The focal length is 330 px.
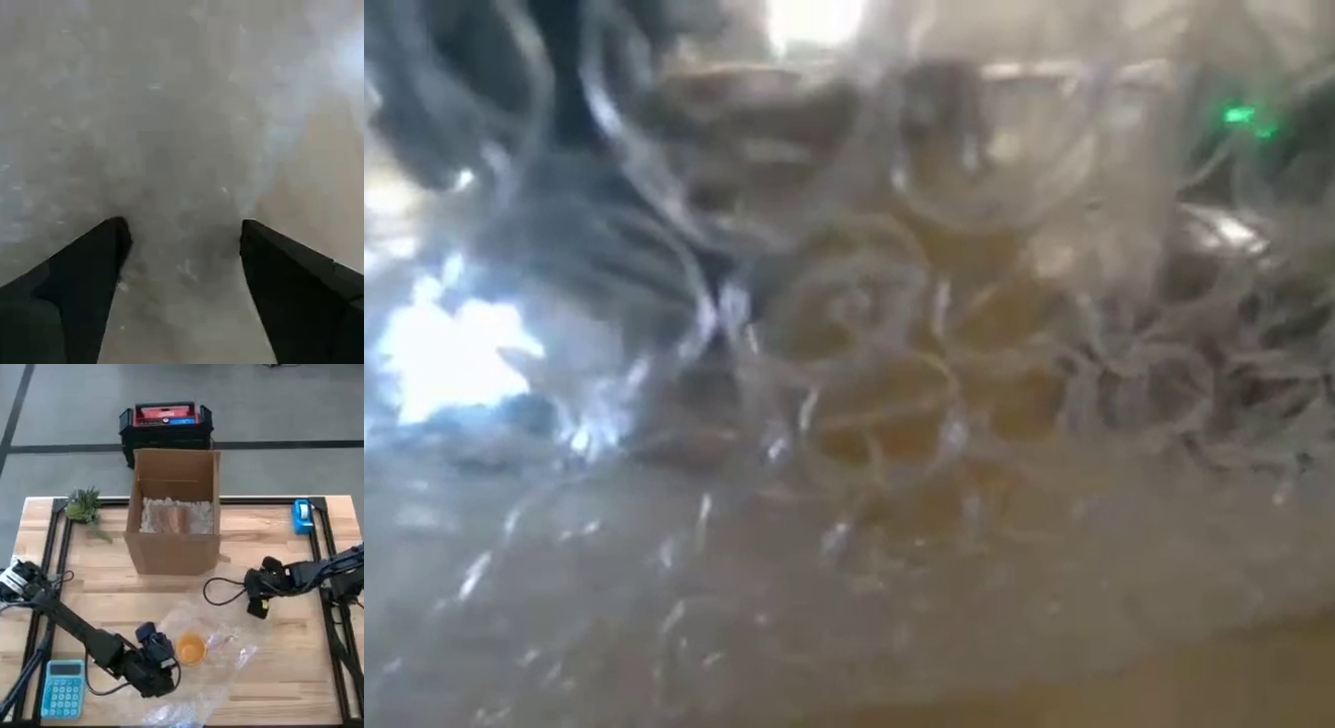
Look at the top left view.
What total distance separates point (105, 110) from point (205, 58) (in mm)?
36

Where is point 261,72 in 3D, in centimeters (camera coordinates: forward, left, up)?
(11.0, -2.6, 3.6)

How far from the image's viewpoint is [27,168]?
0.10 meters

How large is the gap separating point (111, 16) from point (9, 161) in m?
0.05

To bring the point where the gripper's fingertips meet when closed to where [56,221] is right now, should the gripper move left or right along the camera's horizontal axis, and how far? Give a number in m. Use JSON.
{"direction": "left", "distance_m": 0.040}

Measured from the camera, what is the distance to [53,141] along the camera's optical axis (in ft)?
0.32

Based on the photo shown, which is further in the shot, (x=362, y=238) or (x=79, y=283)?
(x=362, y=238)

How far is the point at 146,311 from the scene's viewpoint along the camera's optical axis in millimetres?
101

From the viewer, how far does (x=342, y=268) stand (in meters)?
0.07

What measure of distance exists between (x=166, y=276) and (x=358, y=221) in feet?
0.22

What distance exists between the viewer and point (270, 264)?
8.7 cm

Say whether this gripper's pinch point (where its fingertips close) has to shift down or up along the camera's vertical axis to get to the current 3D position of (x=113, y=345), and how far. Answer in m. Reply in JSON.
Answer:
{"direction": "down", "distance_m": 0.031}

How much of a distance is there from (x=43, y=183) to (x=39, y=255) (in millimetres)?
22

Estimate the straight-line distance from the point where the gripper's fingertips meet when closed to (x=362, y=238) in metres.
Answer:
0.06

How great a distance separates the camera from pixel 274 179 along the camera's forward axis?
109mm

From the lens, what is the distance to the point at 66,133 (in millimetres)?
97

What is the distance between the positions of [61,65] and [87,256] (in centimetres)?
5.9

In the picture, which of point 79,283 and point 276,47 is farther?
point 276,47

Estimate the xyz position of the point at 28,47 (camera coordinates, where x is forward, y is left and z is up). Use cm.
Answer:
(9.6, 4.7, 4.1)

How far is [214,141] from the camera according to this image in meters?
0.10

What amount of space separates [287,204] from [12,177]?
8.6 centimetres

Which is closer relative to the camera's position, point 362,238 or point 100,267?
point 100,267

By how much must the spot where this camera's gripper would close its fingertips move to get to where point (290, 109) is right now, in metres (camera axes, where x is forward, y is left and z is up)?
(0.002, -0.033, 0.043)

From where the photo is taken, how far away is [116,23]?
100 mm

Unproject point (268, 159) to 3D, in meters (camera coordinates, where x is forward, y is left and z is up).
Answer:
(0.109, -0.028, 0.007)
